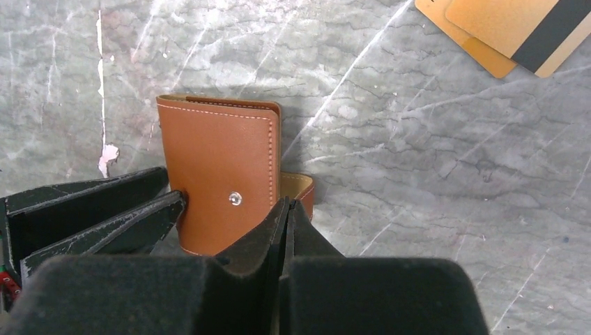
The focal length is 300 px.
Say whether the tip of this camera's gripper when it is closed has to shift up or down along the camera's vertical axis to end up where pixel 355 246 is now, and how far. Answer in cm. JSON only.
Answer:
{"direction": "down", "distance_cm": 3.3}

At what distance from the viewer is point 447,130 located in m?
0.154

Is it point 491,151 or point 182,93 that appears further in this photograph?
point 182,93

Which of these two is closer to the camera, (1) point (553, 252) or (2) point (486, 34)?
(2) point (486, 34)

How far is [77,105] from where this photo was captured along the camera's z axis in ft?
0.658

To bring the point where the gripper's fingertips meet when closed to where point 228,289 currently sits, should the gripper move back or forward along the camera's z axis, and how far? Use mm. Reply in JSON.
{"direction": "back", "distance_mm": 108}

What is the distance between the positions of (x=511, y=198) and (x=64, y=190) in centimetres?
25.2

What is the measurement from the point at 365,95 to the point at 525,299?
0.158 meters

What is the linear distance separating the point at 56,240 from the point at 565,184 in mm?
284

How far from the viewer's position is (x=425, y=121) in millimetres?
155

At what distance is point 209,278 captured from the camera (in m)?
0.034

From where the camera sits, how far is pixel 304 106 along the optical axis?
0.546 ft

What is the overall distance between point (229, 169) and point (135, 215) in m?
0.058

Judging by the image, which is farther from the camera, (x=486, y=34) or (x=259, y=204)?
(x=259, y=204)

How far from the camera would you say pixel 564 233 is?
0.529ft

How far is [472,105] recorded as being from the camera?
0.483 feet

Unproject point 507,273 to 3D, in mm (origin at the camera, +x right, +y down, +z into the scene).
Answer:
(122, 64, 178)

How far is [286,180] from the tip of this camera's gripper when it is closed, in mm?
32

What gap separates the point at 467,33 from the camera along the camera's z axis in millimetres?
134

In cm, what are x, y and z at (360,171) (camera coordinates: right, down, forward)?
(3.4, 0.3, 17.4)

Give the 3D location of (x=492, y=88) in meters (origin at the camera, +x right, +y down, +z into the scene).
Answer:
(0.091, -0.037, 0.143)

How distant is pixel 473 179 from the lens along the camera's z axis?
0.528 feet

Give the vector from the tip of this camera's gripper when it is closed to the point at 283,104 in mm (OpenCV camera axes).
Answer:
(-4, -53, 19)

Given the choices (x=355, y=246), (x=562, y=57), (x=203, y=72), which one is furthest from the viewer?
(x=355, y=246)

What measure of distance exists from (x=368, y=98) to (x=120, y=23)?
14.7 centimetres

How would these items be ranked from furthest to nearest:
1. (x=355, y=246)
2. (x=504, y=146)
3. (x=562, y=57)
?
(x=355, y=246) > (x=504, y=146) > (x=562, y=57)

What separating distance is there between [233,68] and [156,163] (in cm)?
8.9
